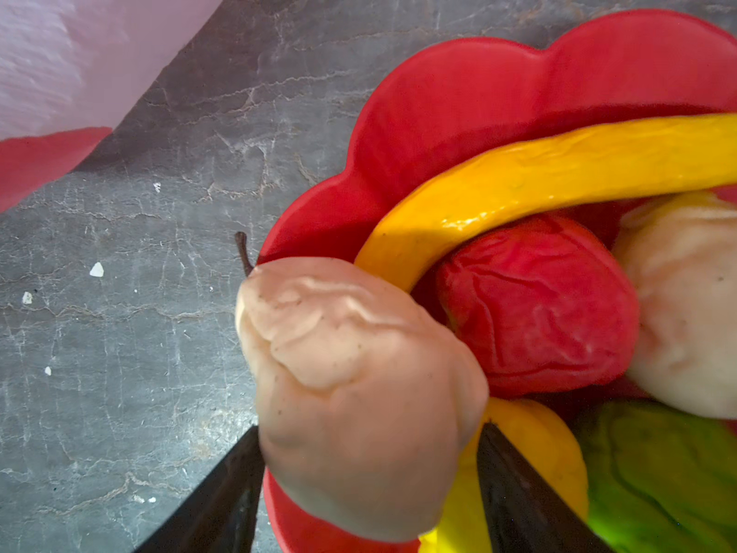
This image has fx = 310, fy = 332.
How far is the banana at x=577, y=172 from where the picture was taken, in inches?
4.3 in
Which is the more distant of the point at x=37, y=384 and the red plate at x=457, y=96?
the point at x=37, y=384
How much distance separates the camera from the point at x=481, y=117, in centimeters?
13.4 cm
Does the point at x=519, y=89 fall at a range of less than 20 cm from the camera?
yep
